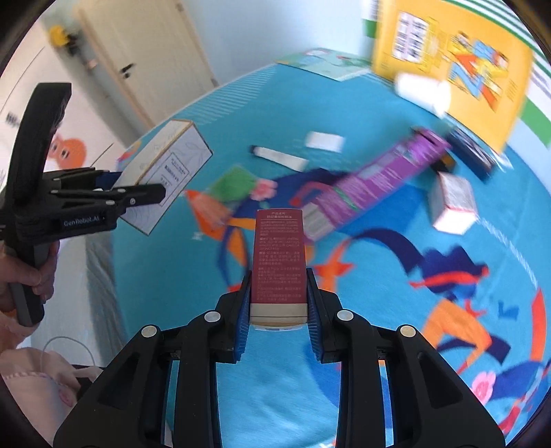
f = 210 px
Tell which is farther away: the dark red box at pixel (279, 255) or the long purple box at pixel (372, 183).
The long purple box.
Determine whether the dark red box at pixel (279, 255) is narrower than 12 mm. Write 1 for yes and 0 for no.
0
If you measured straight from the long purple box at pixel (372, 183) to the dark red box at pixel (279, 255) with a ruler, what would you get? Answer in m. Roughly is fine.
0.14 m.
